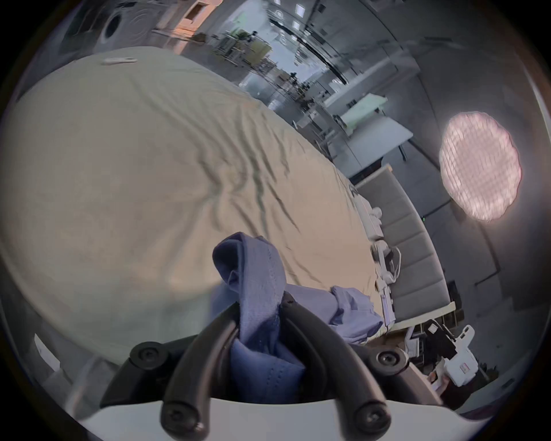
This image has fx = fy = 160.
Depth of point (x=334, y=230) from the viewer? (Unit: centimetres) Close to 57.0 cm.
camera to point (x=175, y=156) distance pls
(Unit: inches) Depth: 10.3 in.
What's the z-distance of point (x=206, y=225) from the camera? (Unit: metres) Looks like 0.246 m.
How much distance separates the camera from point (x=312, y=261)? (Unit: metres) Depth: 0.388 m.
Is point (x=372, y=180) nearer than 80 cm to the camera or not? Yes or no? no
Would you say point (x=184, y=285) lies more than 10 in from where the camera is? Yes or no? no
